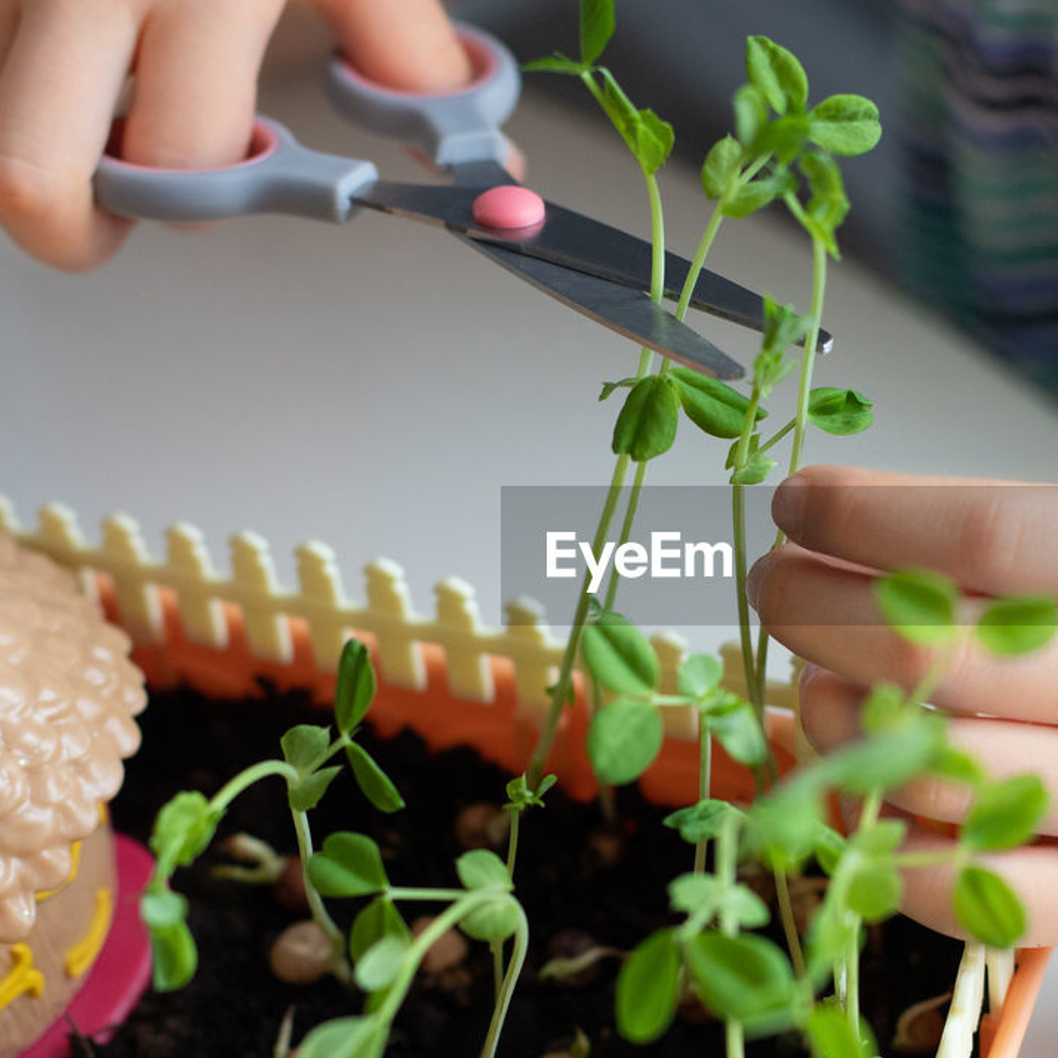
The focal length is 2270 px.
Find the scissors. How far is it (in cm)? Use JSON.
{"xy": [460, 206], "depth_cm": 39.3}
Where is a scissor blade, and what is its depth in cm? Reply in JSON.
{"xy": [631, 267], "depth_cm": 37.0}
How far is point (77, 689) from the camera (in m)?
0.349
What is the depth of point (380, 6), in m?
0.441
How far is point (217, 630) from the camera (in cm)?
41.5
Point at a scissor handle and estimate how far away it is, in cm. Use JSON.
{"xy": [237, 185], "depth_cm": 40.1}
